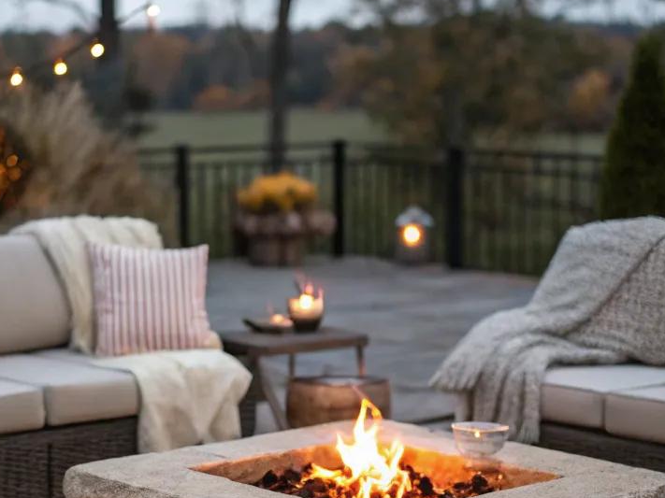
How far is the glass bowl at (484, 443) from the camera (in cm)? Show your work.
Opposite edges: (452, 434), (509, 436)
Physical size ≈ 13.7 cm
Size in pixels = √((509 − 452)² + (436 − 434)²) = 57 px
Focal length ≈ 1660 px
Distance from the camera = focal length × physical size ÷ size in pixels = 1660 × 13.7 ÷ 57 = 399.0 cm
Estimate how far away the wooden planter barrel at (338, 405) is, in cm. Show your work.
Opposite edges: (285, 401), (391, 401)
Physical size ≈ 34.1 cm
Size in pixels = 391 − 285 = 106 px
Distance from the camera = focal length × physical size ÷ size in pixels = 1660 × 34.1 ÷ 106 = 534.0 cm
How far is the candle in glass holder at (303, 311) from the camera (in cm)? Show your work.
Opposite edges: (305, 283), (305, 333)
Physical size ≈ 17.7 cm
Size in pixels = 333 − 283 = 50 px
Distance from the camera = focal length × physical size ÷ size in pixels = 1660 × 17.7 ÷ 50 = 587.6 cm
